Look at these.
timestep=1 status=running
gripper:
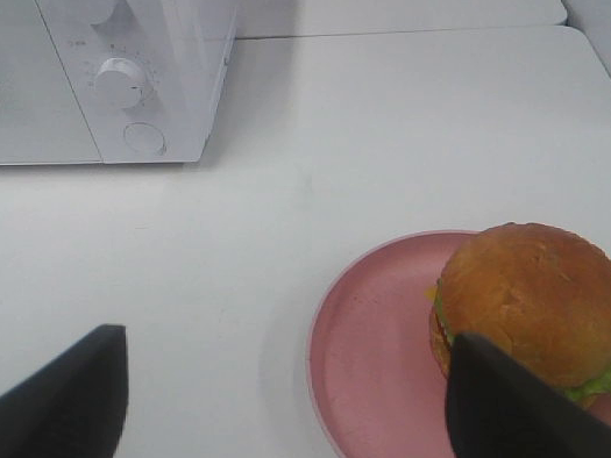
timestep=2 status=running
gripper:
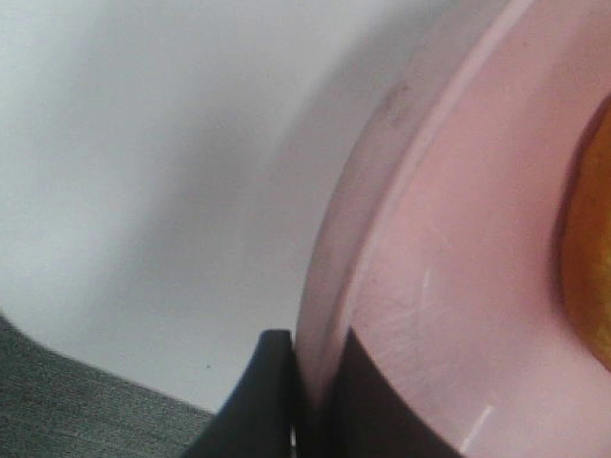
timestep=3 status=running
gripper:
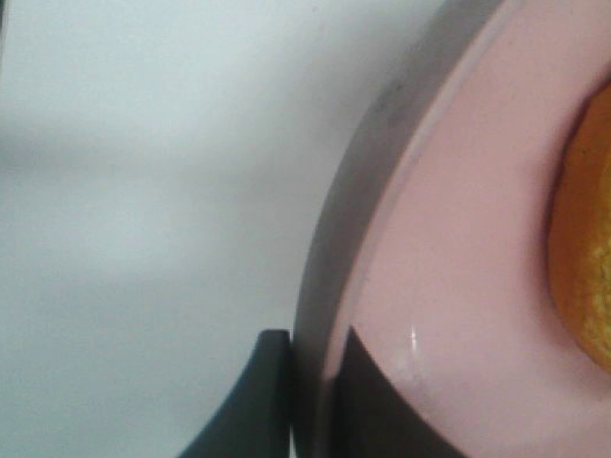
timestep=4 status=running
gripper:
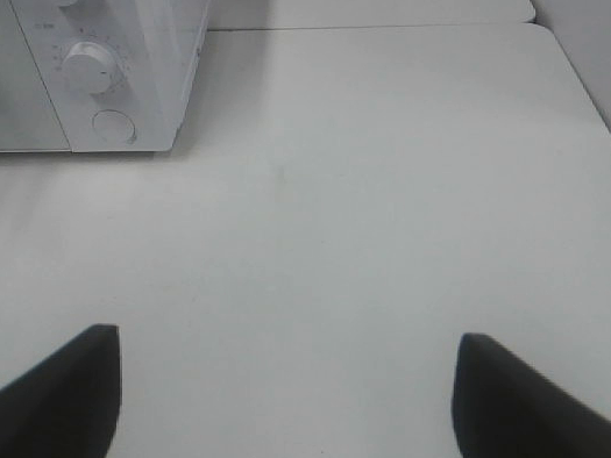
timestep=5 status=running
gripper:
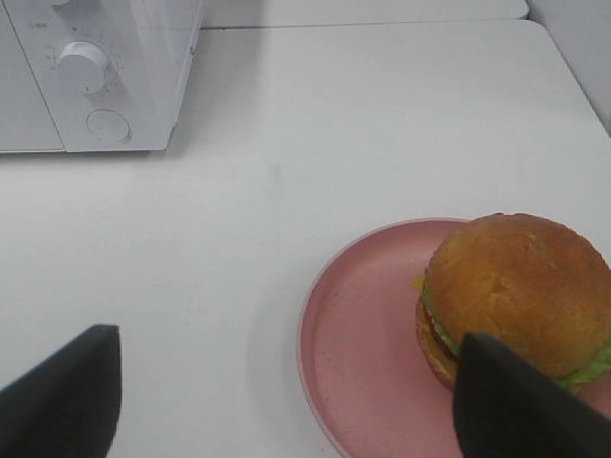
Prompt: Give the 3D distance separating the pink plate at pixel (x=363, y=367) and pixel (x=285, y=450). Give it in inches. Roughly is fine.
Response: 3 in

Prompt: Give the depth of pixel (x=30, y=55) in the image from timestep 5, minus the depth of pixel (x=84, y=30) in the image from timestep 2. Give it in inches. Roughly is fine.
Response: 11 in

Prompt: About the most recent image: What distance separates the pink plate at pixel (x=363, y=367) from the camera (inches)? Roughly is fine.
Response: 15 in

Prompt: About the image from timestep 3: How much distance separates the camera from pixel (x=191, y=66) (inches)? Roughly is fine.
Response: 7 in

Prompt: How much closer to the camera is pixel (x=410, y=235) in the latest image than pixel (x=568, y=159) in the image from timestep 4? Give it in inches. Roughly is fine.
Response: 4 in

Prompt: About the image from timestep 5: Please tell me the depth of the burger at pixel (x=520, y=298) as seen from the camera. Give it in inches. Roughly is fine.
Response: 12 in

